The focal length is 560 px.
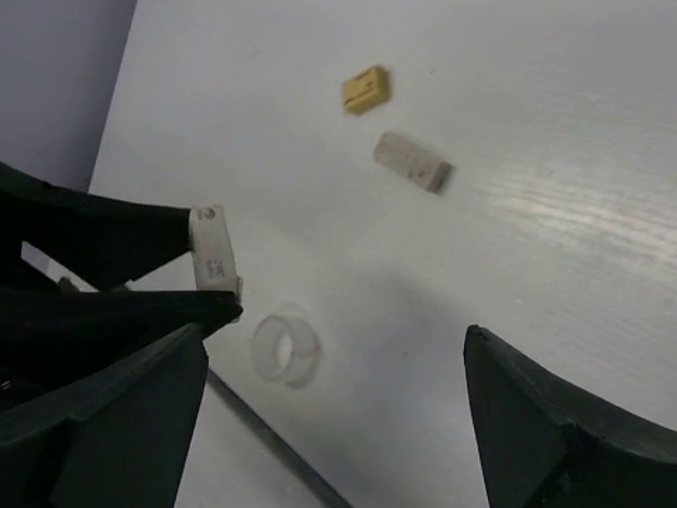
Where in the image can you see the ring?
(287, 349)

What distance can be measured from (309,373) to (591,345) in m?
0.202

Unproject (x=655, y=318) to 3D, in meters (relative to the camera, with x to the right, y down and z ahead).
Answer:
(0.142, 0.029, 0.242)

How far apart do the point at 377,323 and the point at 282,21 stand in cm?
27.6

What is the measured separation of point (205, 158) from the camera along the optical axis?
20.96 inches

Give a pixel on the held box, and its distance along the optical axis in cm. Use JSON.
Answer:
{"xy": [215, 250], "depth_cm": 27.0}

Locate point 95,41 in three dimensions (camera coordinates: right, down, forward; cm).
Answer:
(-31.4, -27.4, 72.4)

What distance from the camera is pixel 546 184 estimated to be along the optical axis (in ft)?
0.942

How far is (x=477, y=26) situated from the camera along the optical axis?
1.085 feet

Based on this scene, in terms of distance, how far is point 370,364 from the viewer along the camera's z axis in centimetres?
35.7

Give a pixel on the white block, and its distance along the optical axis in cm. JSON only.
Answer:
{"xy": [411, 161], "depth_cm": 34.1}

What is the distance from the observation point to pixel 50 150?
731mm

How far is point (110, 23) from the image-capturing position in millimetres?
728

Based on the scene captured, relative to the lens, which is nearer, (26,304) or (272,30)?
(26,304)

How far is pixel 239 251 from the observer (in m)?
0.476

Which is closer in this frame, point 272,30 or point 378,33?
point 378,33

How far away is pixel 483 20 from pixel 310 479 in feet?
1.042

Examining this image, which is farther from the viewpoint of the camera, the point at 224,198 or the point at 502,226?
the point at 224,198

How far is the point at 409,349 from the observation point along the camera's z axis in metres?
0.336

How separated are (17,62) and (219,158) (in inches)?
13.85

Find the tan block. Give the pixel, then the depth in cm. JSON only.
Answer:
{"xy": [366, 89], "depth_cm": 37.4}
